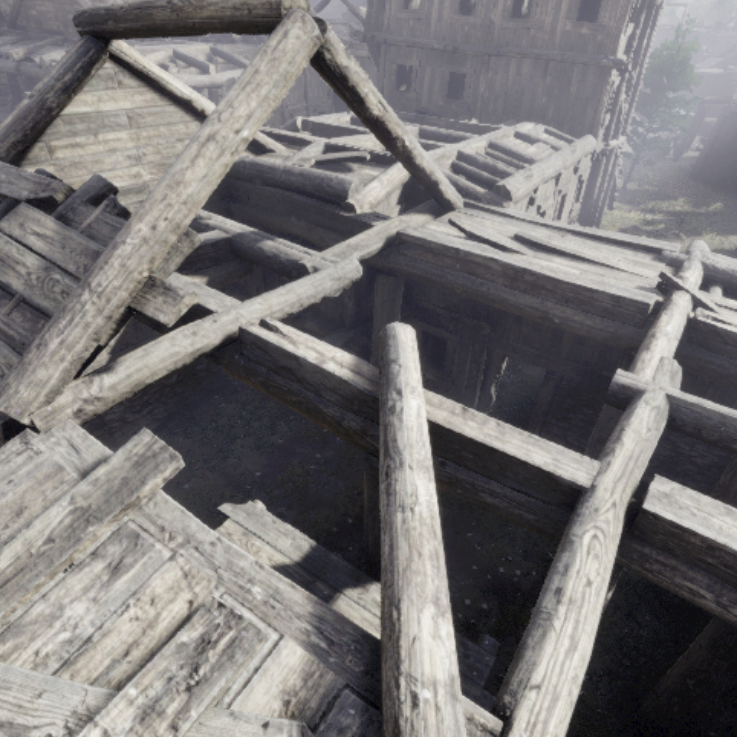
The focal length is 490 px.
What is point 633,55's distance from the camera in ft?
65.9

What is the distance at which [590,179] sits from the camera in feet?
67.8

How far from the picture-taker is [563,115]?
60.6 ft

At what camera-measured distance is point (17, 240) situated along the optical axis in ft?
20.0

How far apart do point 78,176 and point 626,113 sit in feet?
77.7

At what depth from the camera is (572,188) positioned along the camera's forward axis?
617 inches

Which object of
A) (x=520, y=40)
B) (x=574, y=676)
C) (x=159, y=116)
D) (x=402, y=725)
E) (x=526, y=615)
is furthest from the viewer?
(x=520, y=40)

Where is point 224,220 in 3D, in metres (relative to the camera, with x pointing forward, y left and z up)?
(8.85, 2.50, 2.55)

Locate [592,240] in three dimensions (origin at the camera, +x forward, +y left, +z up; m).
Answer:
(9.14, -4.23, 2.38)

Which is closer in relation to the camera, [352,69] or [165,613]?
[165,613]

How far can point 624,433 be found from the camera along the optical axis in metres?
4.59

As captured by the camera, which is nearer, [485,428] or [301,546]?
[485,428]

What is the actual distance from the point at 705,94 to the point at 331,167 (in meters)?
71.5

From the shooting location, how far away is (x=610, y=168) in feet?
73.3

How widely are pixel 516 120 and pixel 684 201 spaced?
68.6 feet

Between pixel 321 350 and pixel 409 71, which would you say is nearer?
pixel 321 350

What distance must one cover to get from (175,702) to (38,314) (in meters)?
4.30

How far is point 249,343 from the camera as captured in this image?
5.98 meters

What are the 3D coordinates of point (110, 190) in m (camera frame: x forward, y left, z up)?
(6.37, 3.17, 2.18)

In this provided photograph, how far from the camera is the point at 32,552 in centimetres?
343

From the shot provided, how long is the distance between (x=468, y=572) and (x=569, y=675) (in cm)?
712

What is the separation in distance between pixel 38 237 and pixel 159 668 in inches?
198

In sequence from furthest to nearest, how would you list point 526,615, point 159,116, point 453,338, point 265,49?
point 453,338, point 159,116, point 526,615, point 265,49
